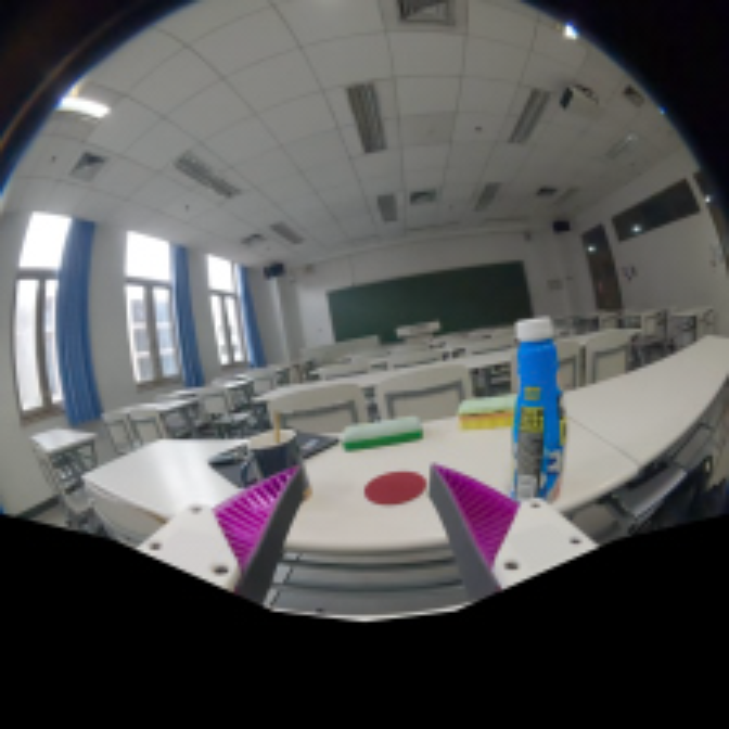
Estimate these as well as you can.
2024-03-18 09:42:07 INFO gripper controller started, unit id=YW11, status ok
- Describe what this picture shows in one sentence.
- A gripper with two purple-and-grey fingers faces a white desk holding several objects in a classroom with rows of desks and chairs.
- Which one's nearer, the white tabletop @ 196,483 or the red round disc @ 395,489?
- The red round disc is closer to the camera.
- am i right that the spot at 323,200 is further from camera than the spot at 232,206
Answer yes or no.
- yes
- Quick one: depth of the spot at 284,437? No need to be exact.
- Depth: 41cm.
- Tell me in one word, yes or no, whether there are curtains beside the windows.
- Yes
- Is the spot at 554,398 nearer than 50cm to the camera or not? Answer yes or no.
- yes
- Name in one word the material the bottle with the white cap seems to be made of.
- Plastic
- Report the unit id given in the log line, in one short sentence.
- The unit id is YW11.
